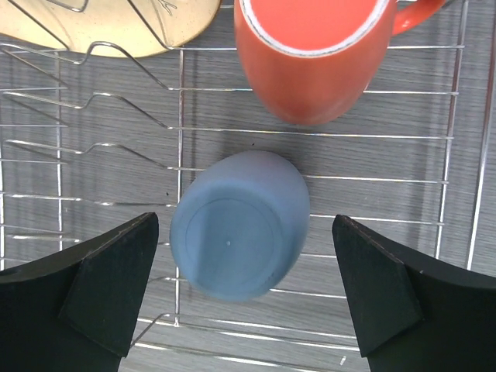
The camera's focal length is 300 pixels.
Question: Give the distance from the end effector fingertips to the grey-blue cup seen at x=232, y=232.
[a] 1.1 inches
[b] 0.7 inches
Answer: a

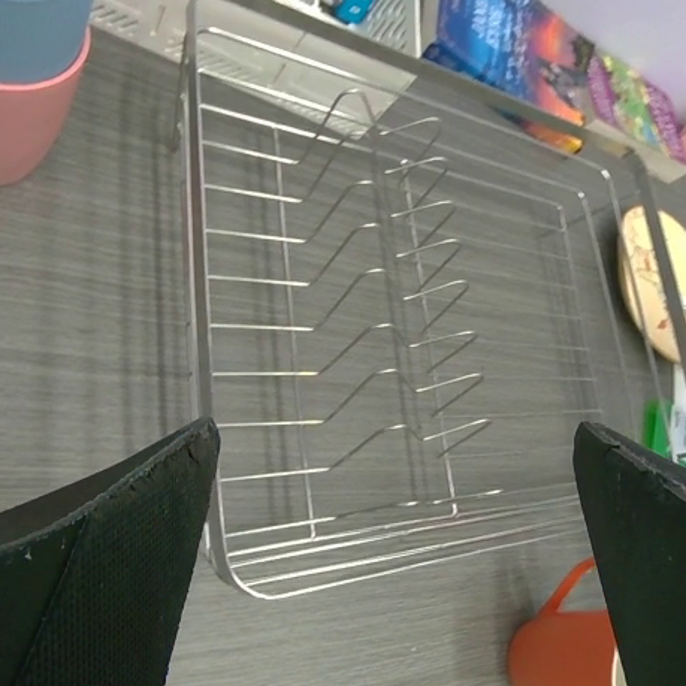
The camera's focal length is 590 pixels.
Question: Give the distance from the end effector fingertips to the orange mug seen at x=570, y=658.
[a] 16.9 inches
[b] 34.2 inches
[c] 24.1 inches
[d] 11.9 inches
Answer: d

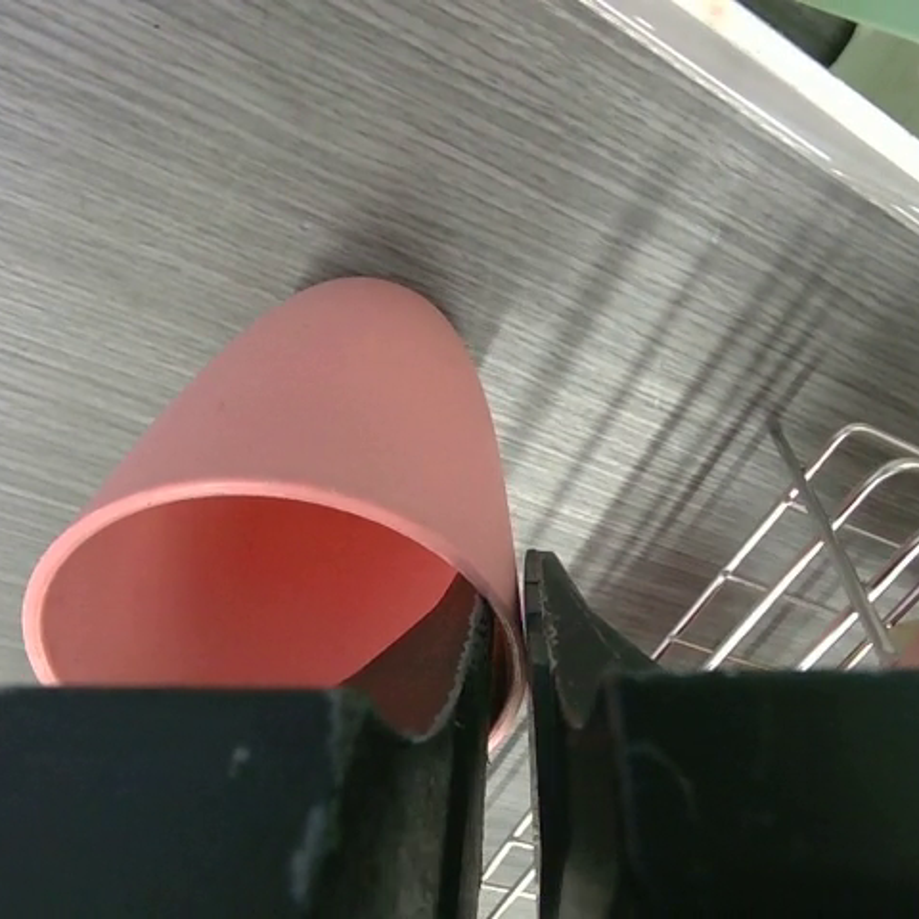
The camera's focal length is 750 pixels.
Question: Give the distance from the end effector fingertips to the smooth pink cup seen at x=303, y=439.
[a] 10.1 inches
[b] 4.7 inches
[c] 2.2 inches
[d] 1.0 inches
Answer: c

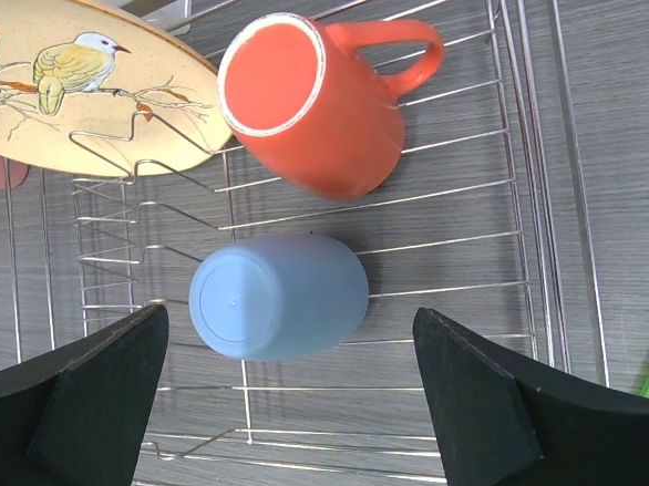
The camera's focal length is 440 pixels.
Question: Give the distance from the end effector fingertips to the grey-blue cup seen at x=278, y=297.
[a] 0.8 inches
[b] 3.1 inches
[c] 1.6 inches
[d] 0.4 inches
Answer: c

